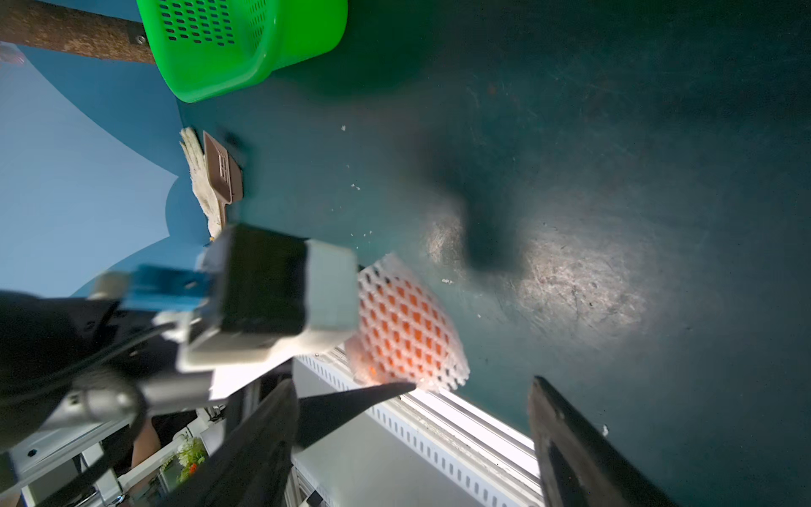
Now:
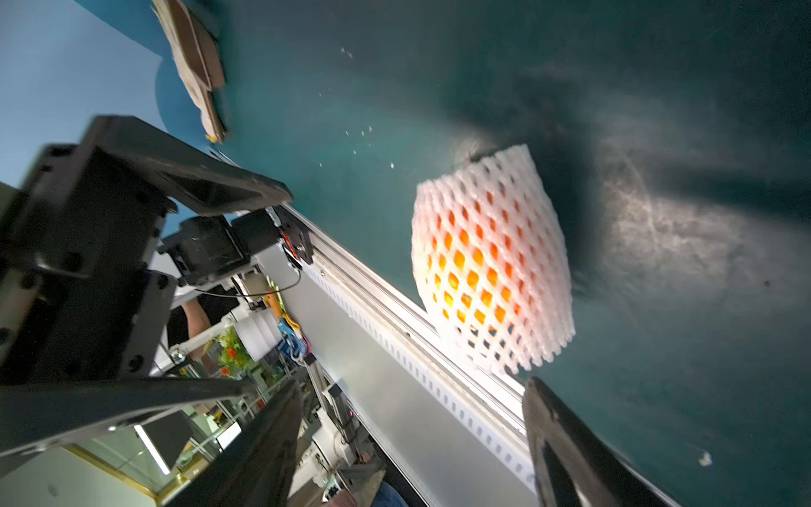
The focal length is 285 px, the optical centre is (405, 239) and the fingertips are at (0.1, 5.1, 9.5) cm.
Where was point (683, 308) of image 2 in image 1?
[563, 326]
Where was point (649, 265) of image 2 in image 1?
[542, 303]
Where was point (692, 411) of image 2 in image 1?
[585, 396]
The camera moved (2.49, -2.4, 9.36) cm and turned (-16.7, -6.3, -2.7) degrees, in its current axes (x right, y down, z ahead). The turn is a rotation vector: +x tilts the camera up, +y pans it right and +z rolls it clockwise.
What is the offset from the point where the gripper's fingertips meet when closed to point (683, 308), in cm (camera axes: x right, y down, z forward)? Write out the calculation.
Same point in image 1: (563, 326)
Lens distortion: small
With the camera's turn undone = (563, 326) rotated by (16.7, 6.3, 2.7) degrees = (595, 251)
Shift in x = 595 − 683 = -88 px
Pixels from centre = 595 − 405 = 190 px
Depth = (focal length × move right − pixels from centre × move ahead) ÷ shift = (285 × 2.49 − 190 × 9.36) ÷ (-88) = (709.65 − 1778.4) ÷ (-88) = -1068.75 ÷ (-88) = 12.1 cm
Right of the camera ≈ 11.8 cm
Down from the camera ≈ 2.8 cm
From the fingertips = (right, down, depth) − fingertips = (11.8, 2.8, 12.1) − (0.1, 5.1, 9.5) = (11.7, -2.3, 2.6) cm
Between the fingers? no
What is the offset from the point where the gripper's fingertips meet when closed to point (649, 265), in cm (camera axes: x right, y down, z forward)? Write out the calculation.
Same point in image 1: (542, 303)
Lens distortion: small
With the camera's turn undone = (542, 303) rotated by (16.7, 6.3, 2.7) degrees = (577, 227)
Shift in x = 577 − 649 = -72 px
Pixels from centre = 577 − 405 = 172 px
Depth = (focal length × move right − pixels from centre × move ahead) ÷ shift = (285 × 2.49 − 172 × 9.36) ÷ (-72) = (709.65 − 1609.92) ÷ (-72) = -900.27 ÷ (-72) = 12.5 cm
Right of the camera = (x − centre x) × depth ÷ focal length = (649 − 405) × 12.5 ÷ 285 = 10.7 cm
Down from the camera = (y − centre y) × depth ÷ focal length = (265 − 239) × 12.5 ÷ 285 = 1.1 cm
From the fingertips = (right, down, depth) − fingertips = (10.7, 1.1, 12.5) − (0.1, 5.1, 9.5) = (10.6, -4.0, 3.0) cm
Between the fingers? no
